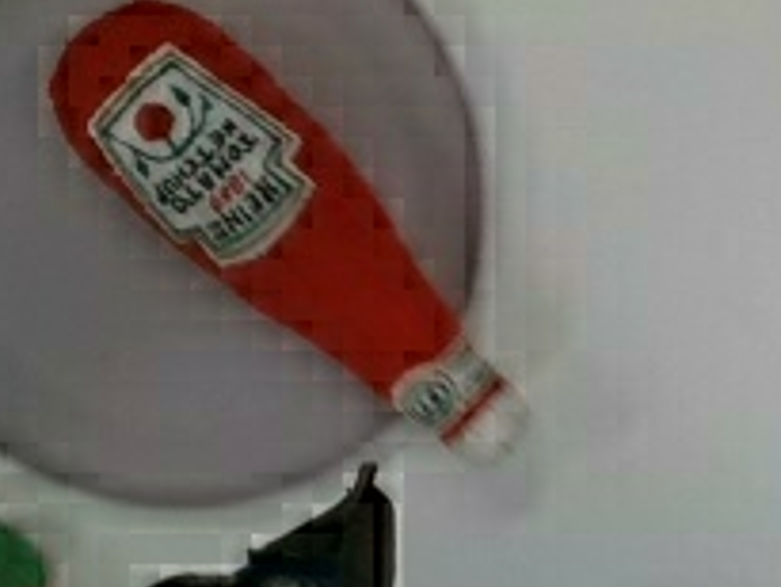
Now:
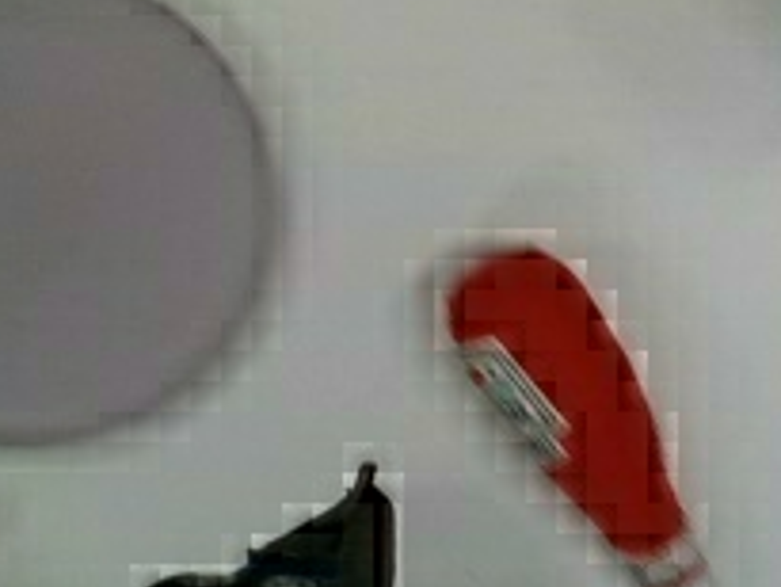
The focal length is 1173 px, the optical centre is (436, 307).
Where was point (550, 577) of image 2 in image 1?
out of view
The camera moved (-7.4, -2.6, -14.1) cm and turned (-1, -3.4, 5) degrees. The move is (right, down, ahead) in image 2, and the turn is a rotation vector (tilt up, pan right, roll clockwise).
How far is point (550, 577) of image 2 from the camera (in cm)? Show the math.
Match in image 1: out of view, so can't triangulate
Depth by eye ≈ 56.7 cm
